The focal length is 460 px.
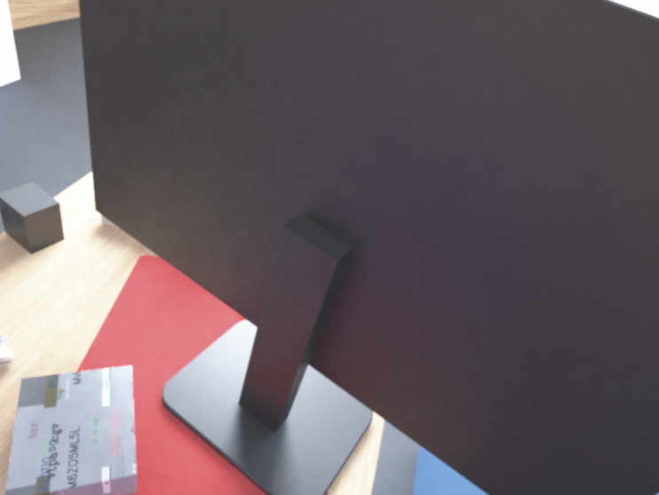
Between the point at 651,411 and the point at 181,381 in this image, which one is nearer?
the point at 651,411

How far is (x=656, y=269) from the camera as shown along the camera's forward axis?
0.269 metres

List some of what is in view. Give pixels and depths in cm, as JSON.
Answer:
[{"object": "monitor", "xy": [408, 227], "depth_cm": 34.3}, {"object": "bolt", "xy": [3, 353], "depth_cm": 50.3}, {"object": "block", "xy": [31, 217], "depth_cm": 60.9}, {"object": "box", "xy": [72, 441], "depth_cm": 43.2}]

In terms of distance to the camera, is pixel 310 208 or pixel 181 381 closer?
pixel 310 208

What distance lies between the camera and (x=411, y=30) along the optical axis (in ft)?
0.927

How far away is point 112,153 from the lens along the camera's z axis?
49.9 cm

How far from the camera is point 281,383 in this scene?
474mm

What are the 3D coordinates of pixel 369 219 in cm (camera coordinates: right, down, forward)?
(3.0, -2.1, 35.9)

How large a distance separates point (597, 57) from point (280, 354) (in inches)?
13.58

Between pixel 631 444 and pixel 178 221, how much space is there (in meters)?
0.436

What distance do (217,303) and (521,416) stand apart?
43.2 centimetres

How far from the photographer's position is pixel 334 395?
584mm

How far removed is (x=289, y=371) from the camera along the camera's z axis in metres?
0.456

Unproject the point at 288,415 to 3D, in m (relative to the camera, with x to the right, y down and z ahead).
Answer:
(-0.048, 0.195, 0.537)

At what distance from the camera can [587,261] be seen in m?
0.287

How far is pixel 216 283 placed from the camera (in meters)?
0.502

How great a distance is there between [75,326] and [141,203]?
0.638 feet

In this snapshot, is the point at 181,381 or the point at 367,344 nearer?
the point at 367,344
